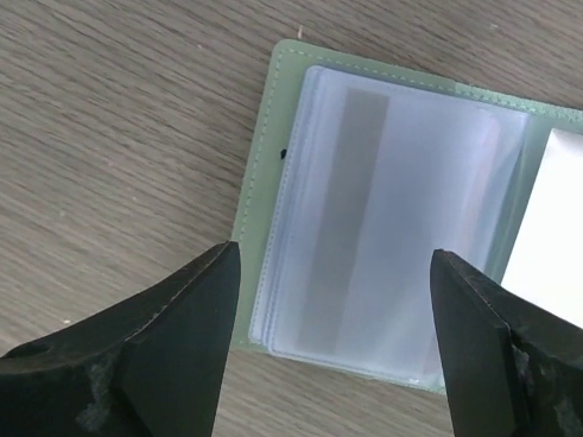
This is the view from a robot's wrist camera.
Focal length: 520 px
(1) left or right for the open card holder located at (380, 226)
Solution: right
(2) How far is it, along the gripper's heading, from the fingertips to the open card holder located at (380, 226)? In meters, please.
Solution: 0.016
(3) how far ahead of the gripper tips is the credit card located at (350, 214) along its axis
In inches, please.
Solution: 0.7
